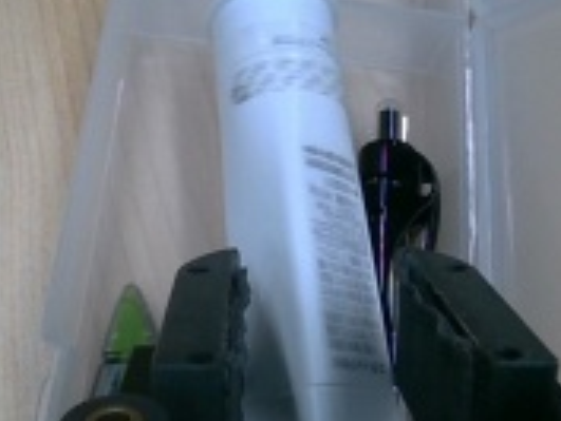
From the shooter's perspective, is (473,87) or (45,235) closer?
(45,235)

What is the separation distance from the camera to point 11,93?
5.66 inches

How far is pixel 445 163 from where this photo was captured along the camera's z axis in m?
0.149

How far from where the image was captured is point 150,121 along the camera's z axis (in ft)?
0.476

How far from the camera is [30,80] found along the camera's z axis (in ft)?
0.477

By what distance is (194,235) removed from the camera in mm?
136

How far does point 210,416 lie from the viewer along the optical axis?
0.071 metres

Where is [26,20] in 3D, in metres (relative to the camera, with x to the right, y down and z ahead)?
(-0.055, -0.041, 0.151)

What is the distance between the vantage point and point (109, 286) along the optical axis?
13.0 centimetres

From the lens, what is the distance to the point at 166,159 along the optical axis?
0.466ft

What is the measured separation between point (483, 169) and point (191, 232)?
0.064m

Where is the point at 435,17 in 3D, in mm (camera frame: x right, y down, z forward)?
(33, -41, 152)

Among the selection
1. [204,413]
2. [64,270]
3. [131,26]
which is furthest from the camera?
[131,26]

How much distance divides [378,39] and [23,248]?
0.087 m

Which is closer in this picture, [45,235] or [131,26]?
[45,235]

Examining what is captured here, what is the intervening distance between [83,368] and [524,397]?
0.082m

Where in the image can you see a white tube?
[299, 210]

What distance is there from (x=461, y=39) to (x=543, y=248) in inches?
1.95
